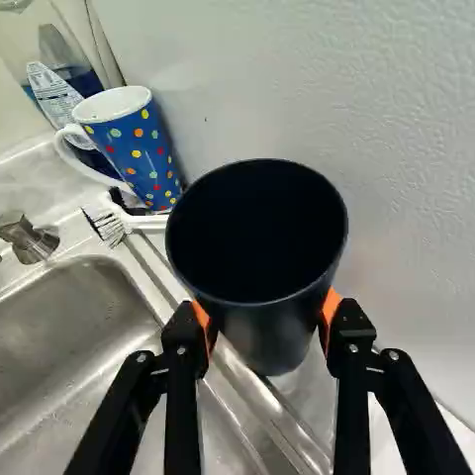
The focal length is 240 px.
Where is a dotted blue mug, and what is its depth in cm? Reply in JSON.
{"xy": [119, 121], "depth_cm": 24.7}
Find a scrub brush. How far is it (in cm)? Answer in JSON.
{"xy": [108, 218], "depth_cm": 29.7}
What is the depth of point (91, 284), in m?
0.339
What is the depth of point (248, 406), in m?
0.208
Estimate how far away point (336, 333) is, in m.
0.129
